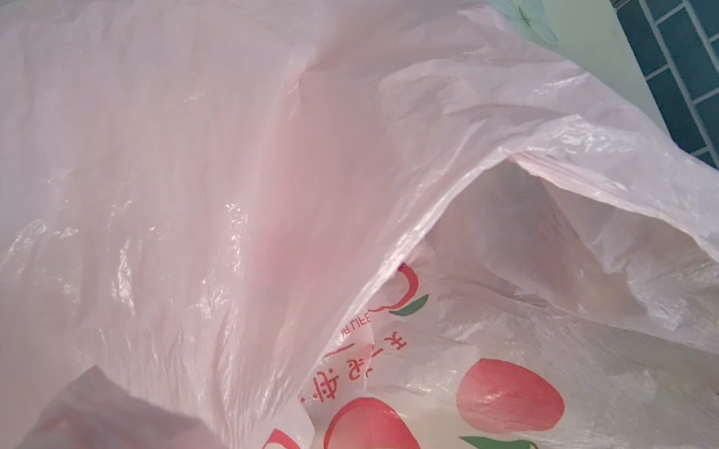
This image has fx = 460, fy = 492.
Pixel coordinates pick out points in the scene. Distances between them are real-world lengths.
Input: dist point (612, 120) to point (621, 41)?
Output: 24.2 inches
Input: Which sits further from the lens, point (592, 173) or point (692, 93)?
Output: point (692, 93)
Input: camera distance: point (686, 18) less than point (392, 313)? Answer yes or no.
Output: no
